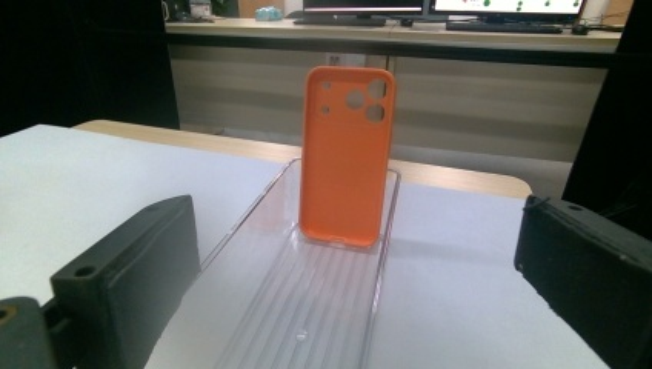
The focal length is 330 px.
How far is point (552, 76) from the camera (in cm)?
125.0
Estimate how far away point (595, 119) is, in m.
0.988
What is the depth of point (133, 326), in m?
0.063
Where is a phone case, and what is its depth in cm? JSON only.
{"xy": [349, 93], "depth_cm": 27.7}
